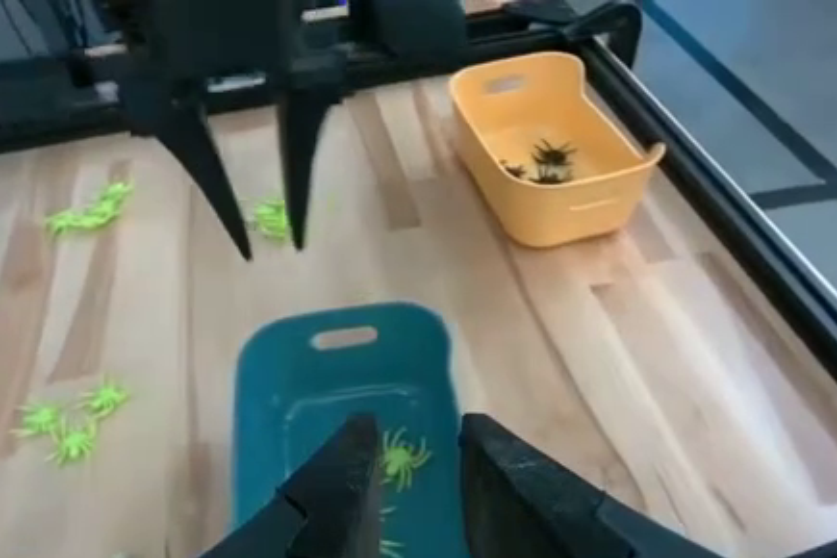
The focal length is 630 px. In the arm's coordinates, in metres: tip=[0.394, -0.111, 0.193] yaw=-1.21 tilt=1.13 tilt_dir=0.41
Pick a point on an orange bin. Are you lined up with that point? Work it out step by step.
Orange bin: at (558, 143)
Where the gripper would land, going straight down: below the image
Gap right in the image ≈ 0.116 m
Gap up in the image ≈ 0.381 m
Image right, in the arm's axes = (cos(yaw), sin(yaw)) = (cos(-1.21), sin(-1.21)) = (0.353, -0.936)
Image up, in the arm's axes = (-sin(yaw), cos(yaw)) = (0.936, 0.353)
Move = gap right × image right + gap up × image up = 0.116 × (0.353, -0.936) + 0.381 × (0.936, 0.353) = (0.398, 0.026) m
New position = tip + move = (0.394, -0.111) + (0.398, 0.026) = (0.792, -0.085) m
Length of the move = √(0.398² + 0.026²) = 0.399 m
Lined up (within 0.02 m)? 0.399 ≥ 0.02, so no
